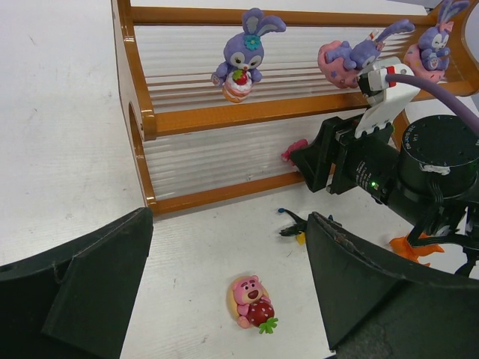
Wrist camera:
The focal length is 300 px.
gripper goes 8 cm forward, fingertips short of the purple long-eared toy near <243, 51>? (Y/N) -> Y.
To place the purple long-eared toy near <243, 51> at the pink toy near <412, 60>, which direction across the image would it travel, left or right? -> right
Quick question: if the gripper goes left, does it move toward the pink bear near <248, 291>? (Y/N) -> N.
Looking at the purple long-eared toy near <243, 51>, would the pink toy near <412, 60> have to come closer to the camera or go farther from it to end up there? -> closer
If the robot picked up the purple long-eared toy near <243, 51>, which way would it have to carry it in the image to reach the pink bear, down or up? -> down
